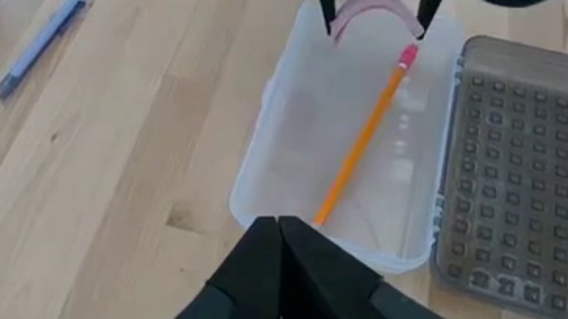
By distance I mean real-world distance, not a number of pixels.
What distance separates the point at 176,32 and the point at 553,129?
325 millimetres

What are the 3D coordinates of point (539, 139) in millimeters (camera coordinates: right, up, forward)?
(198, 15, 418)

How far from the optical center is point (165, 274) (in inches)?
13.63

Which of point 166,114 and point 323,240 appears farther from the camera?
point 166,114

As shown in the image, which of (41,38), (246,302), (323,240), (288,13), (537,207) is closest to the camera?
(246,302)

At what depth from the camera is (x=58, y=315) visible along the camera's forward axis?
12.85 inches

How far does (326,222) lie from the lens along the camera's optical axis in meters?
0.372

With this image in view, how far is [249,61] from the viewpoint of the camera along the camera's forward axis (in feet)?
1.451

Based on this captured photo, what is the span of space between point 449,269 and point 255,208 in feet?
0.460

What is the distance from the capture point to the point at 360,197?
384 millimetres

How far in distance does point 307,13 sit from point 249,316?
17.07 inches

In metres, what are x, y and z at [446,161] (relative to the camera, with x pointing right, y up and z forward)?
(0.122, -0.002, 0.399)

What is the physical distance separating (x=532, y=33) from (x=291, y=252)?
47.1cm

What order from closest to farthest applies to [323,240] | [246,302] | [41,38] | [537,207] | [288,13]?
[246,302] → [323,240] → [537,207] → [41,38] → [288,13]

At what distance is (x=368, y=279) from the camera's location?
0.254 ft

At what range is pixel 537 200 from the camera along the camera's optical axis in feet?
1.283

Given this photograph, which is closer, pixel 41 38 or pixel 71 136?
pixel 71 136

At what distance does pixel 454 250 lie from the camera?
0.368 metres

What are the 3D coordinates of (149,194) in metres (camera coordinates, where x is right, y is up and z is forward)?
(-0.101, -0.026, 0.374)

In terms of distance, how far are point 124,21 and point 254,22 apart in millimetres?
120

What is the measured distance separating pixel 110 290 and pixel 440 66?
1.059 ft

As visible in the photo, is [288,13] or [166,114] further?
[288,13]

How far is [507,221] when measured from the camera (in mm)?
382
